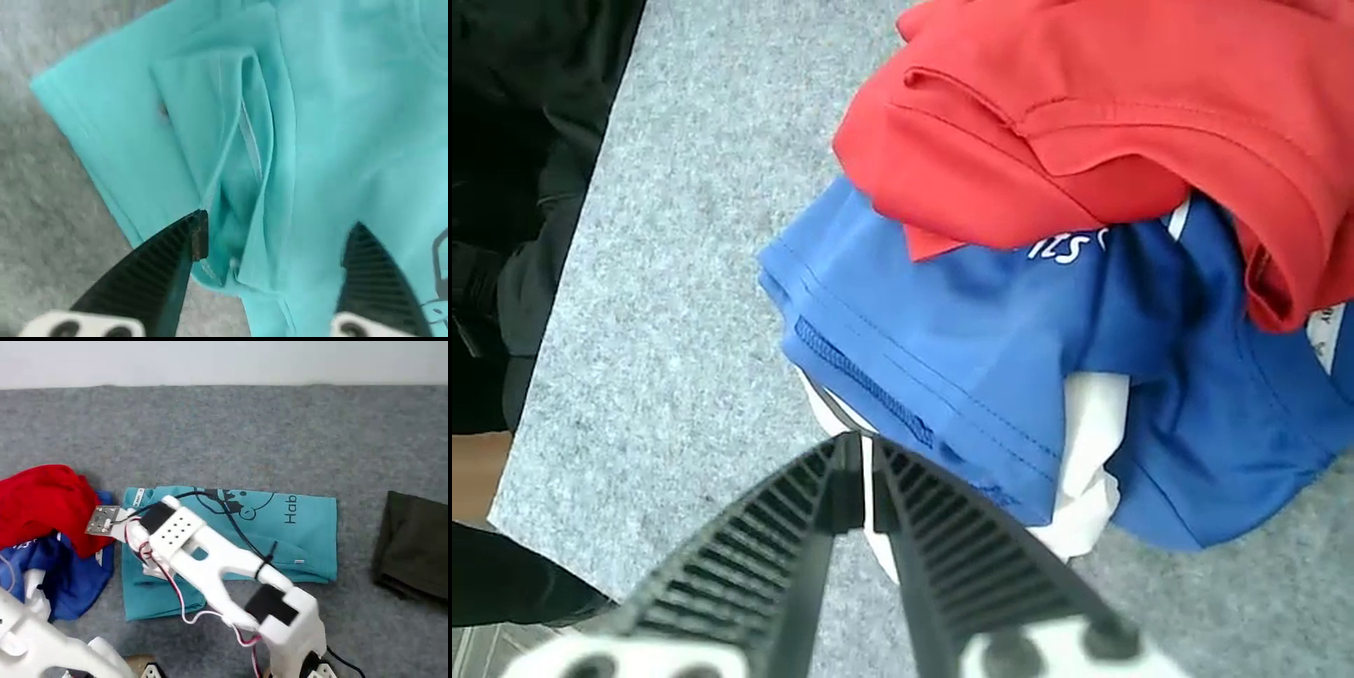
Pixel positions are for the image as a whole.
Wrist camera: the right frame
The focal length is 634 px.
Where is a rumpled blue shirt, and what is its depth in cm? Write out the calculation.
Position in the image: (989, 354)
Edge pixels: (1047, 522), (1061, 236)
Span in pixels = √((1061 − 1047)² + (522 − 236)²) = 286 px
Actual span ≈ 10.0 cm
Distance from the camera = focal length × actual span / span in pixels = 634 × 10.0 / 286 = 22.2 cm
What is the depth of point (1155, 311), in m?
0.223
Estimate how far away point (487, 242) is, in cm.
136.1
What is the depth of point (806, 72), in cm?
35.6
